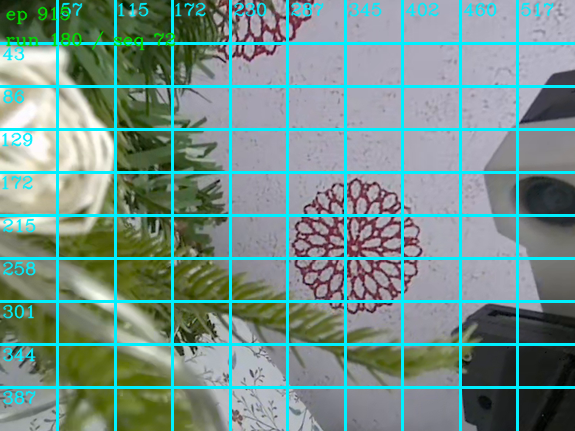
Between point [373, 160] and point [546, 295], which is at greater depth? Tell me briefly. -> In this photo, of point [373, 160] and point [546, 295], the more distant one is point [373, 160].
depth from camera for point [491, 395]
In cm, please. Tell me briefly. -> The depth of point [491, 395] is 18.1 cm.
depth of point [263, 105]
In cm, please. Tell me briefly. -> Point [263, 105] sits 75.0 cm from the camera.
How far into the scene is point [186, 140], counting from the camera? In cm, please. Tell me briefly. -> The camera sees point [186, 140] at a depth of 14.6 cm.
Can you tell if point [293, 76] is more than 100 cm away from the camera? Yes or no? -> No
